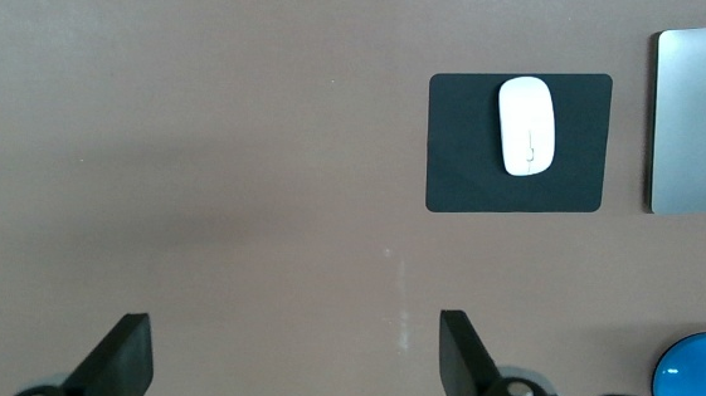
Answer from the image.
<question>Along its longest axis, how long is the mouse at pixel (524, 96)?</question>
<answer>0.108m</answer>
